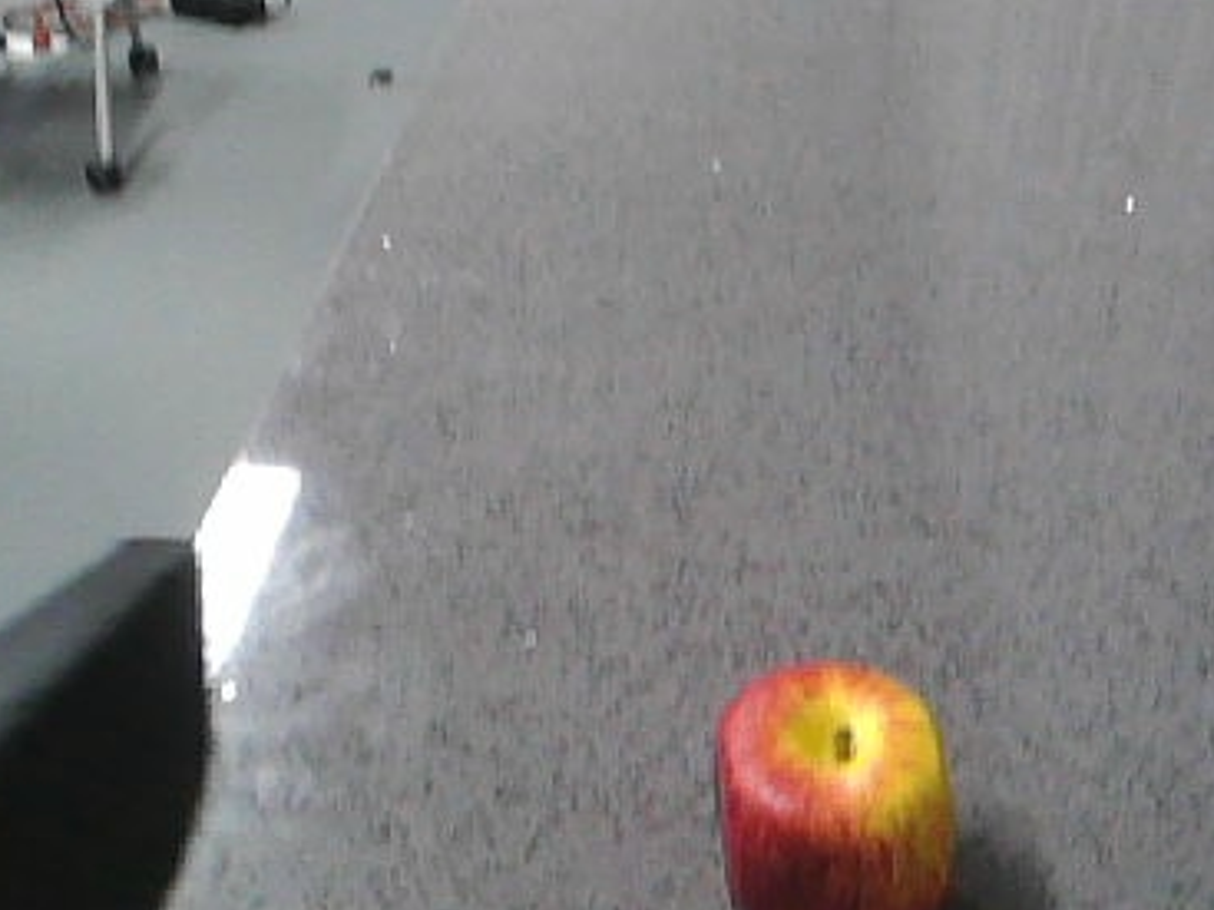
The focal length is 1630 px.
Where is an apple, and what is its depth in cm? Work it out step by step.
Pixel: (835, 795)
Endpoints: (719, 815), (954, 815)
Size in the image = 954 − 719 = 235 px
Real size ≈ 6.2 cm
Depth = focal length × real size ÷ size in the image = 1630 × 6.2 ÷ 235 = 43.0 cm
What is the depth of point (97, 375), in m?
2.233
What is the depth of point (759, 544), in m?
0.613
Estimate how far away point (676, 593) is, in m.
0.588
